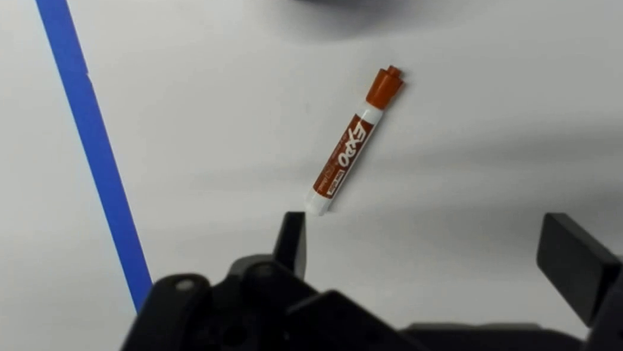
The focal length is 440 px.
1. what is distance of the marker near x=351, y=142 to the camera
Answer in a sentence.
The marker near x=351, y=142 has a depth from the camera of 306 mm.
2. What distance separates pixel x=262, y=220 from the marker near x=351, y=142? Answer in a sentence.
Going straight from pixel x=262, y=220 to the marker near x=351, y=142 covers 103 mm.
3. Is the distance from the camera to pixel x=326, y=190 greater than the distance to pixel x=300, y=239?
yes
4. Please report the distance between the lens and pixel x=560, y=279. Answer in a sentence.
Looking through the camera, pixel x=560, y=279 is about 140 mm away.
5. what is distance of pixel x=24, y=139 to the camera
Answer in a sentence.
Seen from the camera, pixel x=24, y=139 lies at a depth of 368 mm.
6. what depth is pixel x=588, y=261 at
Answer in a sentence.
Pixel x=588, y=261 appears at a camera distance of 124 mm.
7. How much greater is the camera distance to pixel x=262, y=220 than to pixel x=367, y=105? Answer in a sentence.
Pixel x=262, y=220 is more remote from the camera than pixel x=367, y=105 by 54 mm.
